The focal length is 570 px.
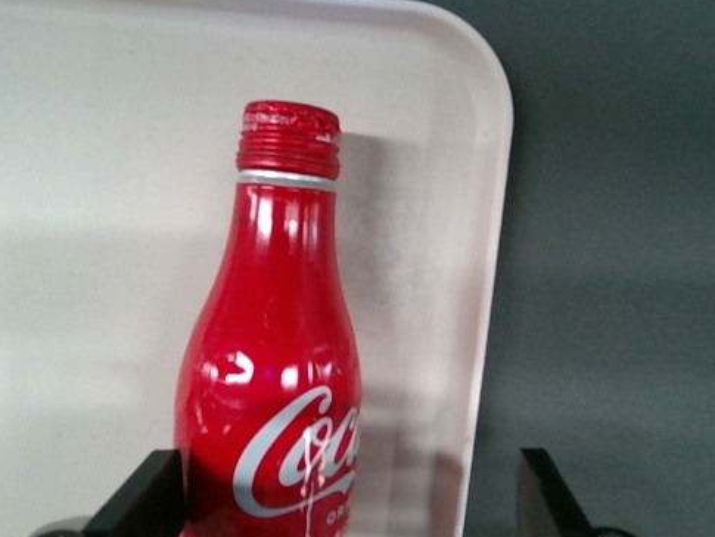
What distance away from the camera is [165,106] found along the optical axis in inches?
7.55

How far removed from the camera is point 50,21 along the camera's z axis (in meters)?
0.19

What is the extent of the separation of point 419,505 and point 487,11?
170 mm

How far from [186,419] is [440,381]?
88 mm

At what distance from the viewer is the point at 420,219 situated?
0.19 m

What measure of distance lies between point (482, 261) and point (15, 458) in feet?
0.58

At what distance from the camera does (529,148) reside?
0.19 m

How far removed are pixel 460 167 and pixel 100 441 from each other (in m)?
0.16

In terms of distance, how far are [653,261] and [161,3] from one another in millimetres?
186

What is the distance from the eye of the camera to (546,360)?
0.19m

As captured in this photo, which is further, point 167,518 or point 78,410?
point 78,410

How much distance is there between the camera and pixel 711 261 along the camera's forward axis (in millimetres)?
188

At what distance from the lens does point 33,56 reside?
19.3 cm

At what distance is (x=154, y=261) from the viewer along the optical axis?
7.74 inches

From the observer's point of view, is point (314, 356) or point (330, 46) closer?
point (314, 356)

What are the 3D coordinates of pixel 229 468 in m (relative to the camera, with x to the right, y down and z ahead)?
(-0.031, 0.048, 0.138)

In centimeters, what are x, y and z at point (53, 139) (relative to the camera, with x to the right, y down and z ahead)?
(-10.3, -4.4, 19.5)

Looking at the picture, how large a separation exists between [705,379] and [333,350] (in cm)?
13.5

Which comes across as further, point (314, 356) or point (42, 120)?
point (42, 120)

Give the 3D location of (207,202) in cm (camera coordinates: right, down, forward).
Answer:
(-5.1, -2.2, 19.4)

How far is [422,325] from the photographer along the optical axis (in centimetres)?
19.4
